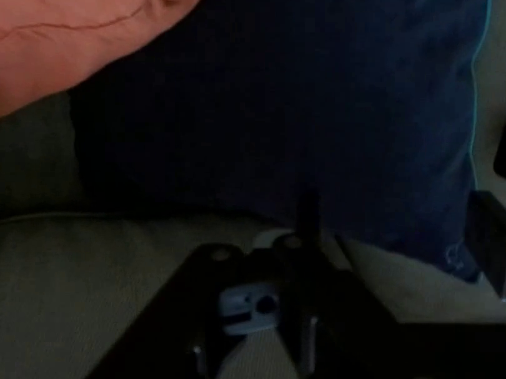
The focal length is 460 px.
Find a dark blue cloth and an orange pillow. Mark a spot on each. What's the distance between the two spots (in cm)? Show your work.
Dark blue cloth: pixel (297, 93), depth ≈ 35.5 cm
Orange pillow: pixel (28, 12), depth ≈ 27.0 cm
Gap across the image ≈ 16.0 cm
Depth gap = 35.5 - 27.0 = 8.5 cm
Distance = √(gap across the image² + depth gap²) = √(16.0² + 8.5²) = 18.1 cm
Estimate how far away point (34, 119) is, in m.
0.48
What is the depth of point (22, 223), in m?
0.48
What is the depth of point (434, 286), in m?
0.48
